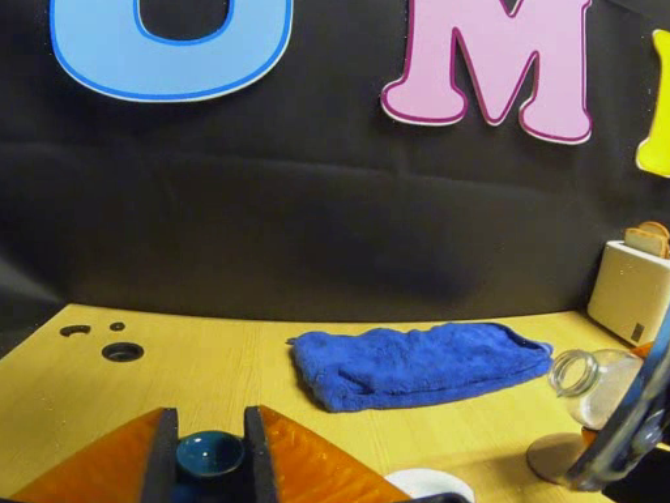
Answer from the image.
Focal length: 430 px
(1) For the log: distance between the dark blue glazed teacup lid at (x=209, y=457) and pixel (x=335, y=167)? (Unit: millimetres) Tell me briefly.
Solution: Roughly 403 mm in a straight line.
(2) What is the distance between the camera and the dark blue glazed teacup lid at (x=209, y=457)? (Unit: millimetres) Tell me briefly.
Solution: It's roughly 115 mm from the lens.
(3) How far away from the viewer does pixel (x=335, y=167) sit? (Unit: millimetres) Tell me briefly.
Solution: The camera is 472 mm from pixel (x=335, y=167).
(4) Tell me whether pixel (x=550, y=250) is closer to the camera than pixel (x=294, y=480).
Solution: No
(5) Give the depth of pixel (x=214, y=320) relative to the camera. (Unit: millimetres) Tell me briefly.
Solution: 589 mm or so.
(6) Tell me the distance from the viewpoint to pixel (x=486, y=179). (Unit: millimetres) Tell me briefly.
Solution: I'd say 512 mm.
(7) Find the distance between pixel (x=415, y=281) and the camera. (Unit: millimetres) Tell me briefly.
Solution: Roughly 580 mm.
